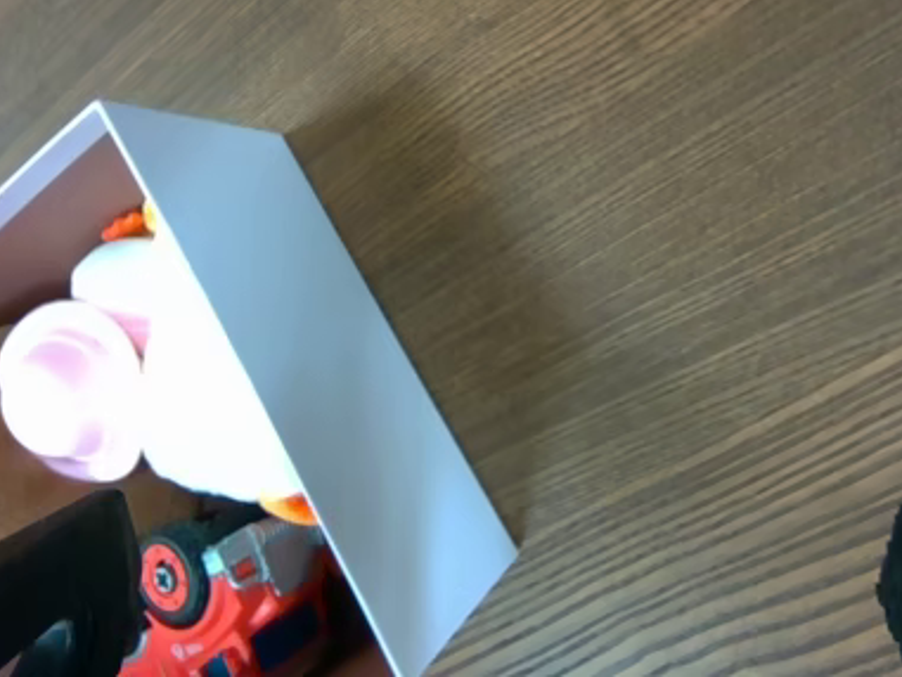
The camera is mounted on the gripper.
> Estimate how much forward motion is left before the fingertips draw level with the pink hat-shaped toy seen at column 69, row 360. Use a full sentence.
Along the tool axis, the pink hat-shaped toy seen at column 69, row 360 sits beyond the tool tip by 15.3 centimetres.
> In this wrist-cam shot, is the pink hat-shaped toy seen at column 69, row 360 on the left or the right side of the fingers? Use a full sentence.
In the photo, the pink hat-shaped toy seen at column 69, row 360 is found to the left of the gripper.
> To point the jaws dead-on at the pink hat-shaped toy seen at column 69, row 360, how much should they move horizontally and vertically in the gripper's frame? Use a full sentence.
The sideways and vertical offset from the gripper's axis to the pink hat-shaped toy seen at column 69, row 360 is 16.0 centimetres to the left and 7.5 centimetres down.
